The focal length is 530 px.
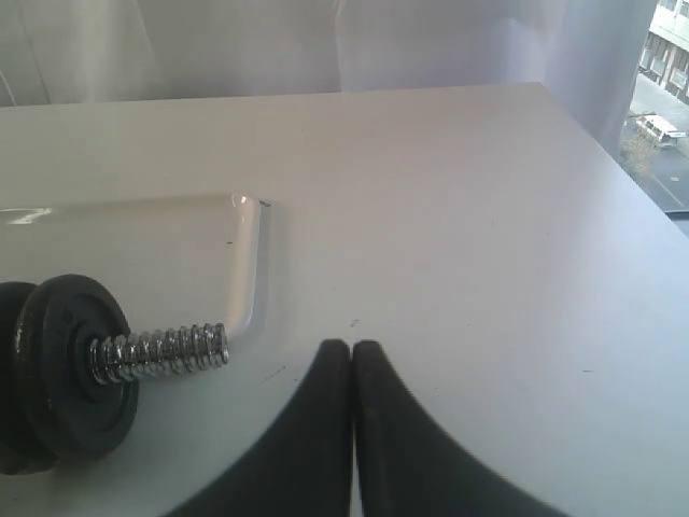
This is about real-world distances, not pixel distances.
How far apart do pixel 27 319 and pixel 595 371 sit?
0.326 metres

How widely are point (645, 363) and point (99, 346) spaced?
12.99 inches

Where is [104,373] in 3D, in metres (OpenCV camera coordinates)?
(-0.111, 0.063, 0.248)

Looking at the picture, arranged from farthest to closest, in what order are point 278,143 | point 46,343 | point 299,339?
point 278,143
point 299,339
point 46,343

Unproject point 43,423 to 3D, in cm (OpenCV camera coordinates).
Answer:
(-12.4, 7.7, 22.1)

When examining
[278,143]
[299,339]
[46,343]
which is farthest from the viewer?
[278,143]

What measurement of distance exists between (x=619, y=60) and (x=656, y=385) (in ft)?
1.649

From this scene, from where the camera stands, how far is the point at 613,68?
699 millimetres

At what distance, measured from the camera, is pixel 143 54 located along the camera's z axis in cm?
72.0

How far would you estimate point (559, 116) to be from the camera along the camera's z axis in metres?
0.676

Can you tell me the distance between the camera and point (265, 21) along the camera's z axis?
27.61 inches

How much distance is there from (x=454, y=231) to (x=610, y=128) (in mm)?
408

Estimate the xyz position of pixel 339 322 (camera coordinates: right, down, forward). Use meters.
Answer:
(-0.003, 0.063, 0.389)

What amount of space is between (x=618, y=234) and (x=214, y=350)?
0.379 metres

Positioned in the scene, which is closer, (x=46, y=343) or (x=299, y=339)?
(x=46, y=343)

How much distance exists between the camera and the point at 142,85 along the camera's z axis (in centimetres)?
74.8

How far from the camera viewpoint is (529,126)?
65.9 cm

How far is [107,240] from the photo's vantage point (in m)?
0.474

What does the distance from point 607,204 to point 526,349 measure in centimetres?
22.4

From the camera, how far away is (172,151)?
62.2cm

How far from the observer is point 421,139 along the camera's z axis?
63.9 cm

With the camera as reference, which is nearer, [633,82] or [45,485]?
[45,485]

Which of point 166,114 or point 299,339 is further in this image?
point 166,114
